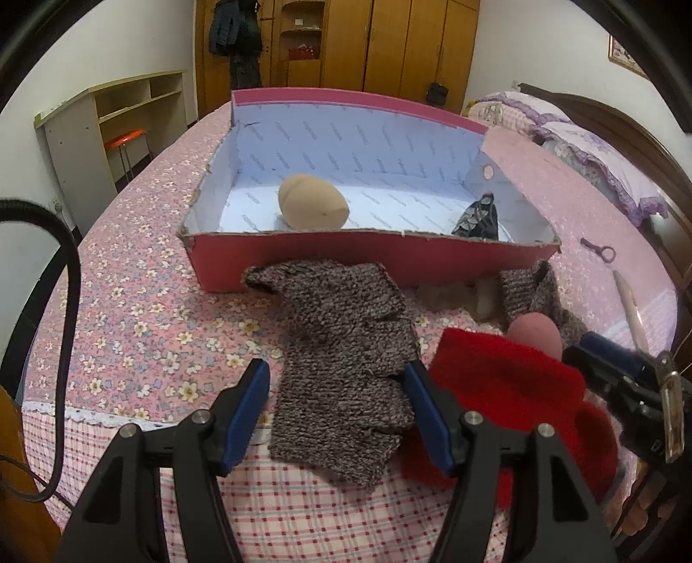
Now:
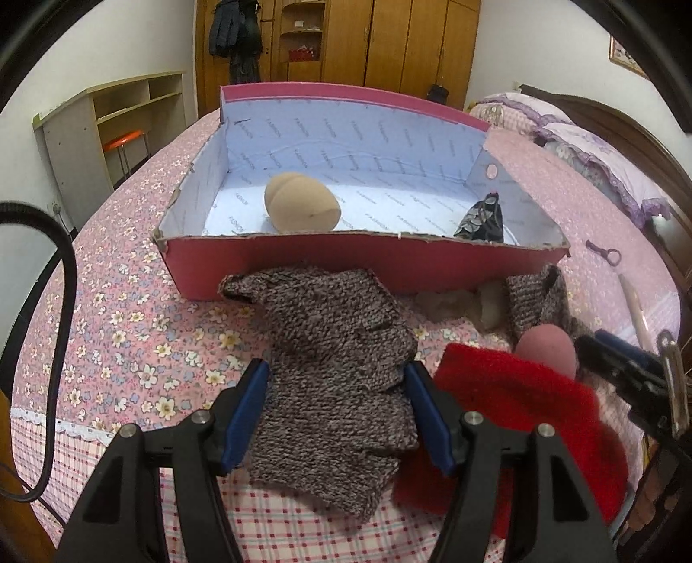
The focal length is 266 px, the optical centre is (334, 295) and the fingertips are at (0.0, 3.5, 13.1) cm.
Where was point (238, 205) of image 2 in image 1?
[250, 203]
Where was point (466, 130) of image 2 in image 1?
[464, 133]
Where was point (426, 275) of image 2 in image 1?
[426, 269]
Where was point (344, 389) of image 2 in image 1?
[350, 372]
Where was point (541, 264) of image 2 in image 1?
[533, 260]
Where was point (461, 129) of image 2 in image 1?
[460, 133]
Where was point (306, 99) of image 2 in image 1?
[314, 104]
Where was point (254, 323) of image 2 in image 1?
[271, 312]
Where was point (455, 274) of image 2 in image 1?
[453, 269]
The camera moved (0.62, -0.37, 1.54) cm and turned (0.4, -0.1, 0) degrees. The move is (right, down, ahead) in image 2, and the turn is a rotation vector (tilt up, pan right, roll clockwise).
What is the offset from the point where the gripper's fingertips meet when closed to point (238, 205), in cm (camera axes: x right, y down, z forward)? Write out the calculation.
Match in image 1: (250, 203)
Lens distortion: too large to triangulate
Estimated depth ≈ 19.9 cm
Right of the camera ≈ -7.9 cm
Down from the camera ≈ -7.4 cm
From the fingertips = (right, down, depth) - fingertips = (-7.9, -7.4, 19.9) - (0.0, 3.5, 13.1) = (-7.9, -10.9, 6.8) cm
Is that point where the fingertips would close? no
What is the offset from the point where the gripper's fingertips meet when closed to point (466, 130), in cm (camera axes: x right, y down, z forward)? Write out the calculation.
Match in image 1: (464, 133)
Lens distortion: too large to triangulate
Estimated depth ≈ 21.5 cm
Right of the camera ≈ 13.9 cm
Down from the camera ≈ -17.5 cm
From the fingertips = (right, down, depth) - fingertips = (13.9, -17.5, 21.5) - (0.0, 3.5, 13.1) = (13.9, -21.0, 8.4) cm
Is that point where the fingertips would close? no
